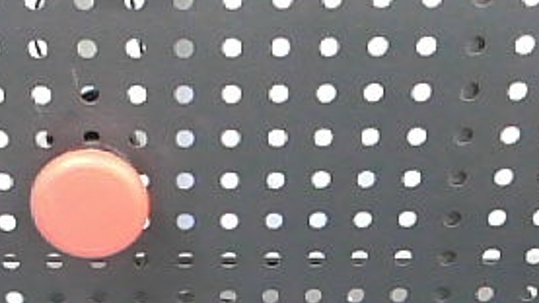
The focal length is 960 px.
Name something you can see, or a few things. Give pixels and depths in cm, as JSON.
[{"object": "black perforated pegboard panel", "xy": [72, 243], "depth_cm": 31.7}]
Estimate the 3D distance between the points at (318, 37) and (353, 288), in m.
0.094
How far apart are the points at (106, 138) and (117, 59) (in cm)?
2.8
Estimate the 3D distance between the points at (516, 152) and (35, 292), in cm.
17.7
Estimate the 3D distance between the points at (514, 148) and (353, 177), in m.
0.056
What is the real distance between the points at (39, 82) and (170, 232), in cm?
7.0
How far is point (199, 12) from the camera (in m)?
0.306
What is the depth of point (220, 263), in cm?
34.7
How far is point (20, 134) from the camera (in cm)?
32.3
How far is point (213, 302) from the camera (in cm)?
35.5
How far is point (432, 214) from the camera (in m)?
0.339
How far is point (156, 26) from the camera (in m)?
0.309
